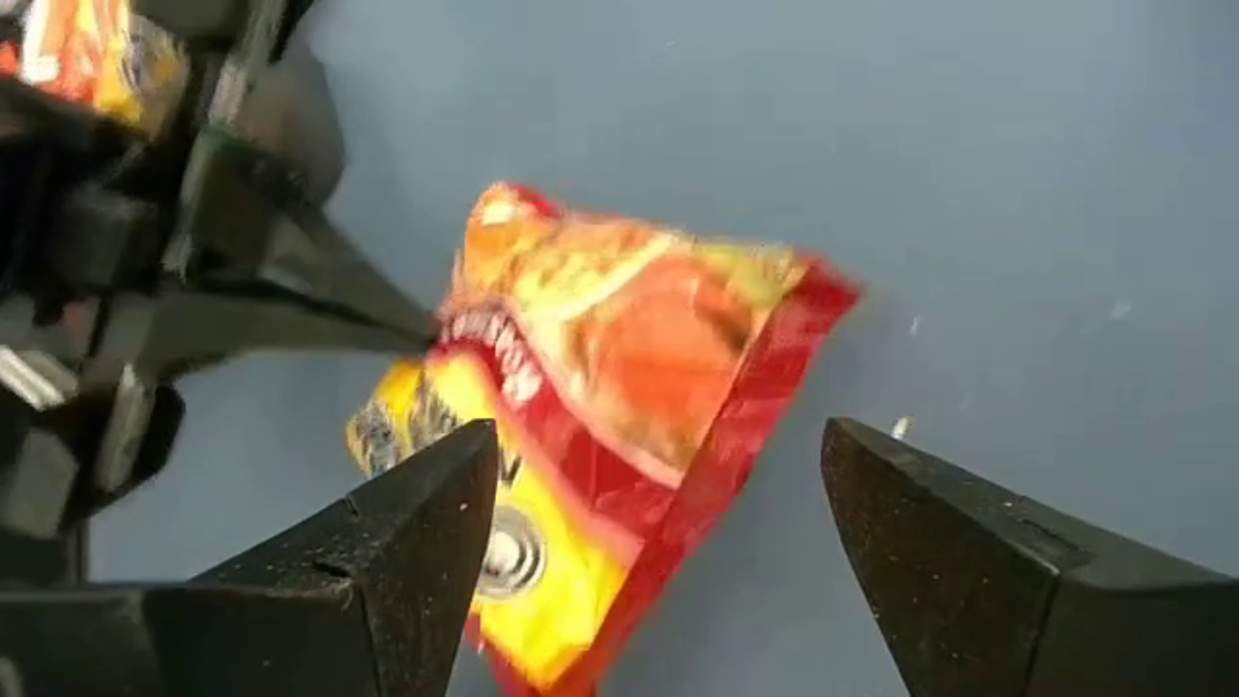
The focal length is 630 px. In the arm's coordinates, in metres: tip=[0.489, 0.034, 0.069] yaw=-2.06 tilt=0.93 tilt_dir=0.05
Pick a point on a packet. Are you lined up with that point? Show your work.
Packet: pixel (583, 289)
Where the gripper would land, going straight down: (800, 499)
Offset right in the picture ≈ -0.037 m
Offset up in the picture ≈ 0.050 m
Picture right, in the arm's axes = (cos(yaw), sin(yaw)) = (cos(-2.06), sin(-2.06)) = (-0.470, -0.883)
Picture up, in the arm's axes = (-sin(yaw), cos(yaw)) = (0.883, -0.470)
Move = offset right × picture right + offset up × picture up = -0.037 × (-0.470, -0.883) + 0.050 × (0.883, -0.470) = (0.062, 0.009) m
New position = tip + move = (0.489, 0.034) + (0.062, 0.009) = (0.551, 0.043) m
Length of the move = √(0.062² + 0.009²) = 0.063 m
Lined up (within 0.02 m)? 0.063 ≥ 0.02, so no
